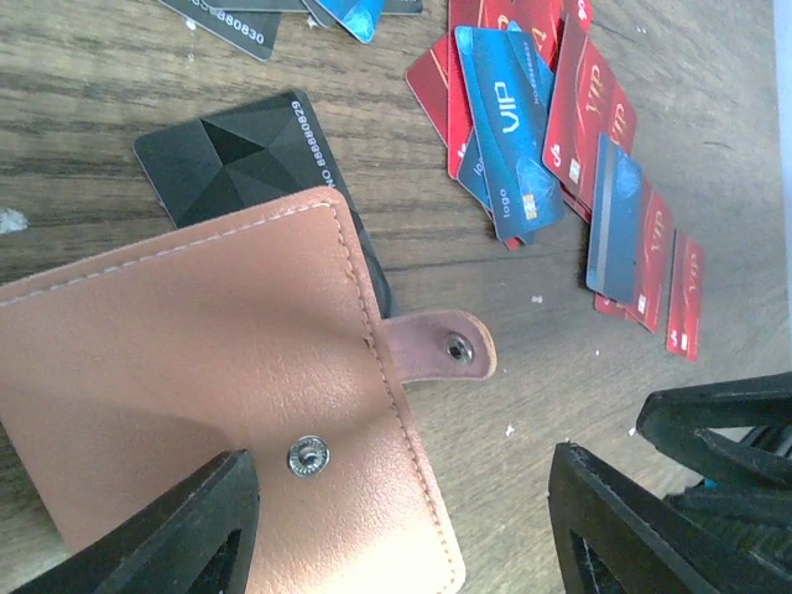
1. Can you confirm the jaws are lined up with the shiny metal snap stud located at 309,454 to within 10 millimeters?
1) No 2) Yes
1) No
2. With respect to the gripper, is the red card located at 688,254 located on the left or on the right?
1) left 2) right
2) right
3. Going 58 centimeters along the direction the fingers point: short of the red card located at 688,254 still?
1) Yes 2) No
2) No
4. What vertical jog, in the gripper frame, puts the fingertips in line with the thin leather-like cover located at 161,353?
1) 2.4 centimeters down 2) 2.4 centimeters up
2) 2.4 centimeters up
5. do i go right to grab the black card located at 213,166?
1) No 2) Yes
1) No
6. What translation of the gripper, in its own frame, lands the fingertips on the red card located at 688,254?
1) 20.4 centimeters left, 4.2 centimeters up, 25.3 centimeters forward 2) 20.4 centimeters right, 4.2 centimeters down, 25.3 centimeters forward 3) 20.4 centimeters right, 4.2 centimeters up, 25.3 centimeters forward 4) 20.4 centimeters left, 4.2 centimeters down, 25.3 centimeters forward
2) 20.4 centimeters right, 4.2 centimeters down, 25.3 centimeters forward
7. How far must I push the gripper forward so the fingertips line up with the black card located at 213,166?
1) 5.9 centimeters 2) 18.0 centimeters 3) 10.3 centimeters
1) 5.9 centimeters
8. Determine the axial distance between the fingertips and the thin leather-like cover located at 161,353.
0.8 centimeters
